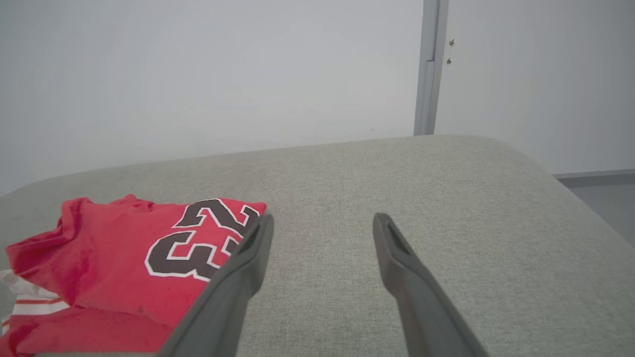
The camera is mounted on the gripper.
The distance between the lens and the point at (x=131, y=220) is 9 inches.
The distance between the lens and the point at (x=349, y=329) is 7 inches.
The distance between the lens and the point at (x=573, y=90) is 23 inches.
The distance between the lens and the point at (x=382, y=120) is 24 inches.
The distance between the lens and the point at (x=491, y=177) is 12 inches.
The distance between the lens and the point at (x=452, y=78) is 23 inches.
